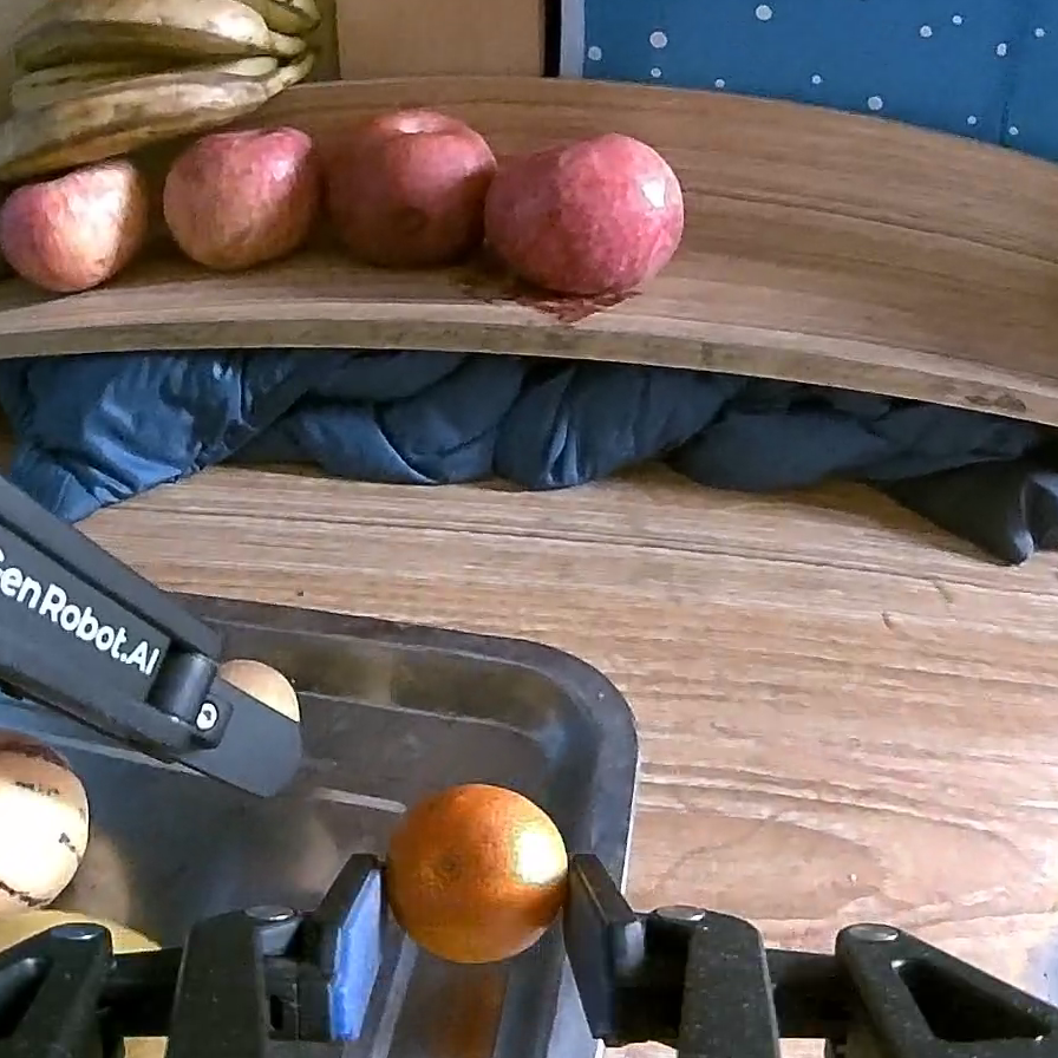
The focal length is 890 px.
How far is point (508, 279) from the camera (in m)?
0.315
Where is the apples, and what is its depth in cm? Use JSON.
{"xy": [583, 213], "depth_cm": 27.1}
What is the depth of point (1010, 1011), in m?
0.069
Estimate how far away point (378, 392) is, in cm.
32.2
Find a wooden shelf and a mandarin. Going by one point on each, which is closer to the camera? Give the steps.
Wooden shelf: pixel (879, 325), depth ≈ 29.6 cm
Mandarin: pixel (477, 888), depth ≈ 13.4 cm
Compare the depths: 13.4 < 29.6
Answer: mandarin
